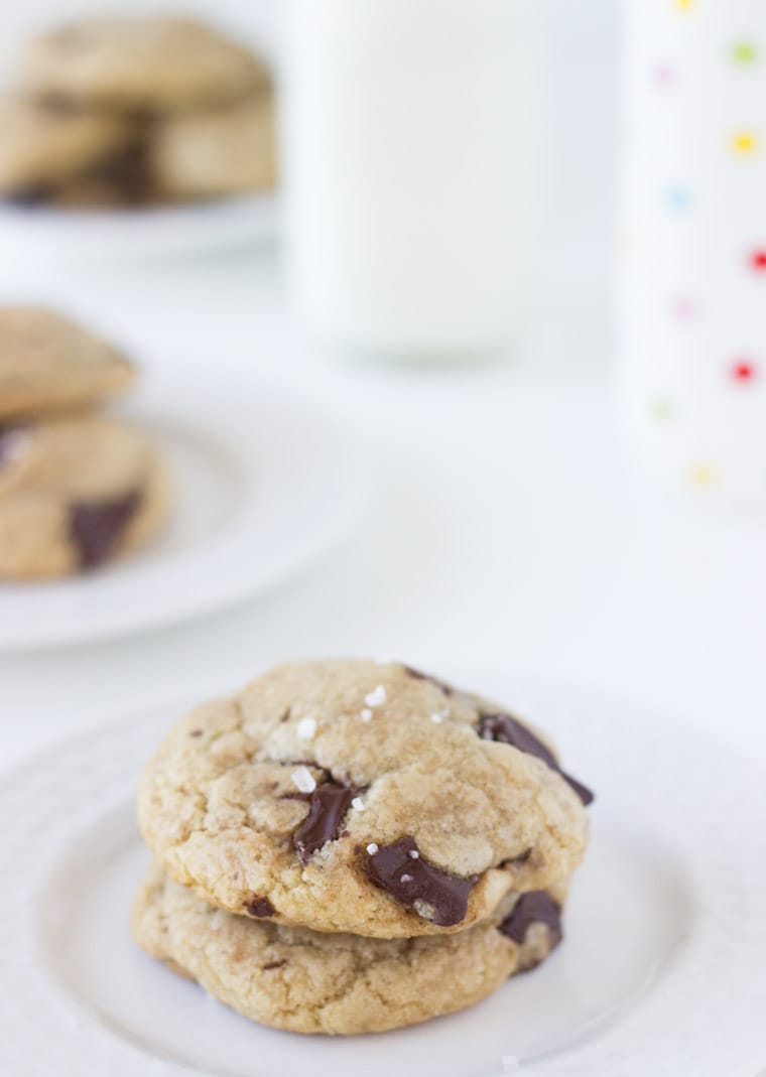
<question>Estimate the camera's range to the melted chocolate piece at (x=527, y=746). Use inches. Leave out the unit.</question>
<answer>13.9</answer>
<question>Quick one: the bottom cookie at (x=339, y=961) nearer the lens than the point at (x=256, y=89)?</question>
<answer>yes</answer>
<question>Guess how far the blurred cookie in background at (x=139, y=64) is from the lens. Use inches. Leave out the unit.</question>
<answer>30.1</answer>
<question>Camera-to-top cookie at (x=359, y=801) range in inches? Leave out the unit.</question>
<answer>13.2</answer>
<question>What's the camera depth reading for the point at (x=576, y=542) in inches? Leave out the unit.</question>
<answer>21.4</answer>
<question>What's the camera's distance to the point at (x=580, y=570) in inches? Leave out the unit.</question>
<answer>20.6</answer>
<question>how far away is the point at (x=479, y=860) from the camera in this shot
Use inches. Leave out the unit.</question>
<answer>13.0</answer>
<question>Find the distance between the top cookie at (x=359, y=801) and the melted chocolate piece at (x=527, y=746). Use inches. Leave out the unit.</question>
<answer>1.3</answer>
